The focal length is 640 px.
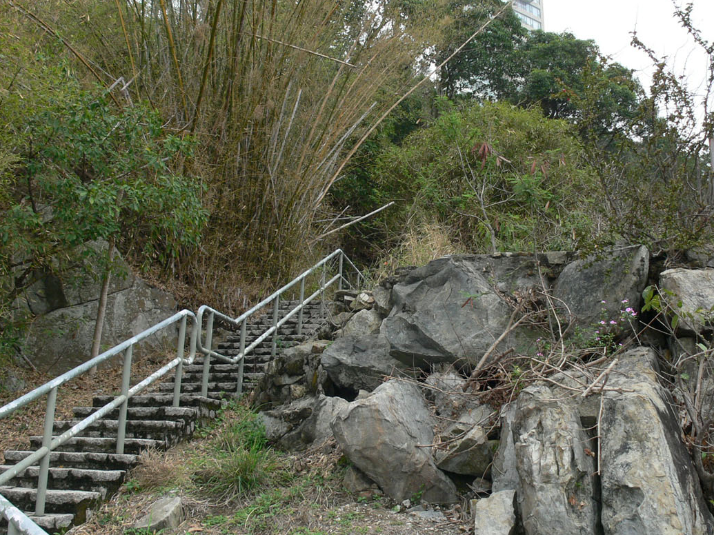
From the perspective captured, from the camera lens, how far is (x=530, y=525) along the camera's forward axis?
126 inches

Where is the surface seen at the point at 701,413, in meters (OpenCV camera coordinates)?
(2.08, 0.88, 3.74)

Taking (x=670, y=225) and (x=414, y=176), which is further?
(x=414, y=176)

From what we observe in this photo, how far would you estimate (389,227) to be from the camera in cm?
1098

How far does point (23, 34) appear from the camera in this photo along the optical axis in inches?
236

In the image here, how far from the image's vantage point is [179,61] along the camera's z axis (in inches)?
273

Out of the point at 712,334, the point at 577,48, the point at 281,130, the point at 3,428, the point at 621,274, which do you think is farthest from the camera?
the point at 577,48

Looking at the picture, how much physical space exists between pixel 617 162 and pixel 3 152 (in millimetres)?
5085

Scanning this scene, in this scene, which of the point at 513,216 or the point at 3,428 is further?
the point at 513,216

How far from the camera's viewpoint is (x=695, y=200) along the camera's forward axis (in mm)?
5279

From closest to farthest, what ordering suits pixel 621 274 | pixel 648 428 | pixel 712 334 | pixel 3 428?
pixel 648 428
pixel 712 334
pixel 621 274
pixel 3 428

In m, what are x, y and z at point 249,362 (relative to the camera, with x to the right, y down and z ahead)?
(-1.11, 1.00, 6.89)

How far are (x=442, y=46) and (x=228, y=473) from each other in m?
7.44

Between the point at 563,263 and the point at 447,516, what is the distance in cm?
253

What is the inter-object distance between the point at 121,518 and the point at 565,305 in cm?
339

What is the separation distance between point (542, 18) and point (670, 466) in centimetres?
3786

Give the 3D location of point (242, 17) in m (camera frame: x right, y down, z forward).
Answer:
(-1.13, -2.51, 6.48)

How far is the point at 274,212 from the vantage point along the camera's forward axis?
7710 mm

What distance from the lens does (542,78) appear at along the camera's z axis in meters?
16.0

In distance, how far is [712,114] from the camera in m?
5.12

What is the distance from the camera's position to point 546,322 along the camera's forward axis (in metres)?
5.06

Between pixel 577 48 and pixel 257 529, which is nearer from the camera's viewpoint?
pixel 257 529

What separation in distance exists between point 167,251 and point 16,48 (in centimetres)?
288
